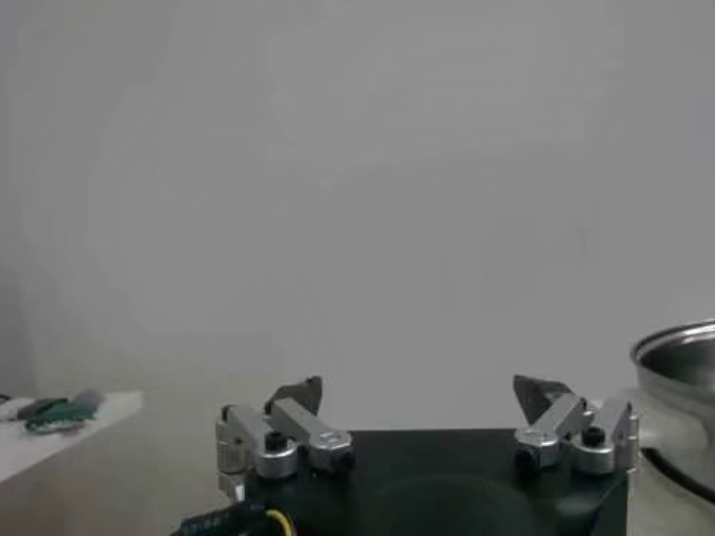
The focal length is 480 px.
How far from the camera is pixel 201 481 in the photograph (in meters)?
0.71

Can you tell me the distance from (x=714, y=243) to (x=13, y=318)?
3.262 feet

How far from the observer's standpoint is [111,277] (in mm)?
724

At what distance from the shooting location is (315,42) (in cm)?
65.9

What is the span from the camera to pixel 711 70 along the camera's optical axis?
572 mm

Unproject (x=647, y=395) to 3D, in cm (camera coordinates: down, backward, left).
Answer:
(9.6, -34.3, -21.9)

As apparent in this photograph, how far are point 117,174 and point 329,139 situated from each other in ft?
1.04

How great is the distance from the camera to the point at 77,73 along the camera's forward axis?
72.1cm

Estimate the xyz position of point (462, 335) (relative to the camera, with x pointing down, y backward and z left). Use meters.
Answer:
(0.091, -0.636, -0.142)

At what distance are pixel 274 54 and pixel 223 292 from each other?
337 millimetres

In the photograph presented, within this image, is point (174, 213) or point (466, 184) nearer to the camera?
point (466, 184)

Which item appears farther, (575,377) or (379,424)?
(379,424)

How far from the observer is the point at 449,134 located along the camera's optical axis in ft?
2.08

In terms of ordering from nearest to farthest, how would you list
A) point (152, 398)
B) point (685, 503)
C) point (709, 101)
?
point (685, 503) < point (709, 101) < point (152, 398)

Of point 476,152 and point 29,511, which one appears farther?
point 29,511

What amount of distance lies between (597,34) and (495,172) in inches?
8.64

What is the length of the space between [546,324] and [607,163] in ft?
0.73

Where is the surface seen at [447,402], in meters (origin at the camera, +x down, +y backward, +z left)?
(0.184, -0.643, -0.124)

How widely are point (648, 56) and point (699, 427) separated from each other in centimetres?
50.4

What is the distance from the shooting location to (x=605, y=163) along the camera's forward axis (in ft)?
1.96

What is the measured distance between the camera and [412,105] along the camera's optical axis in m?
0.64

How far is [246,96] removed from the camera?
2.230 ft

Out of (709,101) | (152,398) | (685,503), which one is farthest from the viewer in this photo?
(152,398)
